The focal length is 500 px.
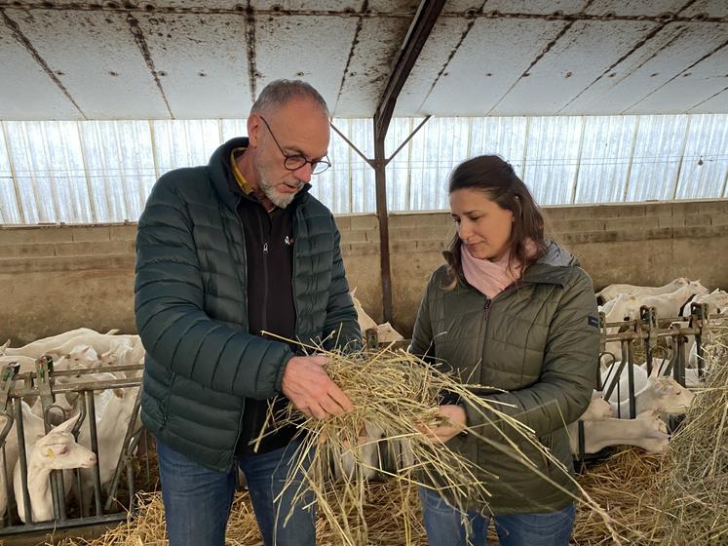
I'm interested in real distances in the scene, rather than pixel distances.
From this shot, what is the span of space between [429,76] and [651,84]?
127 inches

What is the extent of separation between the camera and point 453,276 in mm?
1844

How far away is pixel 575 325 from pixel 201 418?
1244mm

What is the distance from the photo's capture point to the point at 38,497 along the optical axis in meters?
3.12

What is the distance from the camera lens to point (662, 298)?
717 centimetres

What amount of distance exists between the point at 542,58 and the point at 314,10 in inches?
108

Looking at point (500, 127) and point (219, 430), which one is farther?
point (500, 127)

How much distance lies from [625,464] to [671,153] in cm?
787

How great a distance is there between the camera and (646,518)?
298 cm

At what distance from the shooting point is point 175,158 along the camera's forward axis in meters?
7.94

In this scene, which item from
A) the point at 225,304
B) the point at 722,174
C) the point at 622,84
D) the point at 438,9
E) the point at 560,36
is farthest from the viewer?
the point at 722,174

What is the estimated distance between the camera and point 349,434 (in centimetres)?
132

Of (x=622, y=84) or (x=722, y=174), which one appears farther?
(x=722, y=174)

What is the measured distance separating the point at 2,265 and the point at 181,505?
24.8ft

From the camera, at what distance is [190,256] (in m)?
1.51

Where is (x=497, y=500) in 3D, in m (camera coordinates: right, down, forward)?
(0.45, 0.77, 1.67)

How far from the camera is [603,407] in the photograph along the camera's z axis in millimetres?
3357

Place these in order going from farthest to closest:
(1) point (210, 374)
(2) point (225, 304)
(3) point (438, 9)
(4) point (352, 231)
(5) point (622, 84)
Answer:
(4) point (352, 231), (5) point (622, 84), (3) point (438, 9), (2) point (225, 304), (1) point (210, 374)

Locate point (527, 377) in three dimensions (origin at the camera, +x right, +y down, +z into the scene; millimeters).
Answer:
(553, 354, 1674)

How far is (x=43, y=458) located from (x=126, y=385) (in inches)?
23.7

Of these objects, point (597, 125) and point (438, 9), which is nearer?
point (438, 9)

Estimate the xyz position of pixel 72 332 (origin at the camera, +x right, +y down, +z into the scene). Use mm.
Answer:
(-4063, 836, 6906)

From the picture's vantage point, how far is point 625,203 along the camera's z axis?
9352 mm
